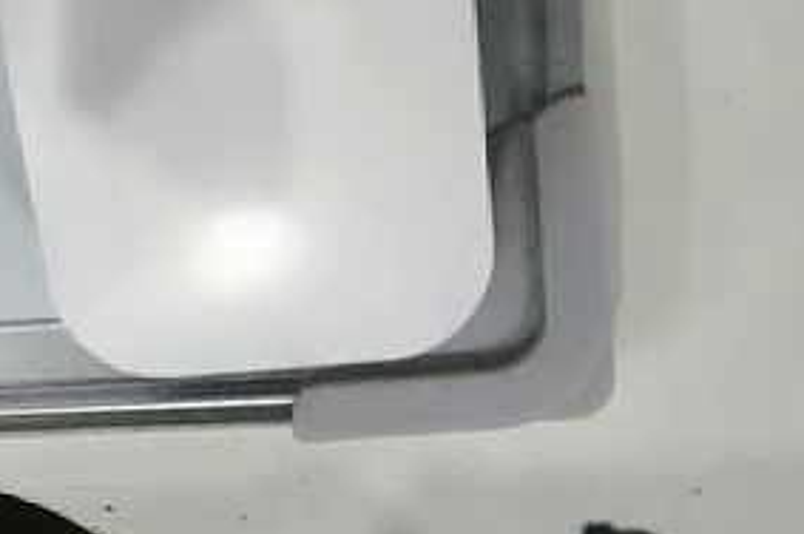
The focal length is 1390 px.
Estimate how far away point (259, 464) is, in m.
0.24
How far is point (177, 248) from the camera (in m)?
0.19
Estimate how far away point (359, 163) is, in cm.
18.4
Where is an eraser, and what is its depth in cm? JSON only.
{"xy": [245, 18], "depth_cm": 17.9}
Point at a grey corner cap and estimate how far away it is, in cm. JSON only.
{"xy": [558, 330], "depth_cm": 20.8}
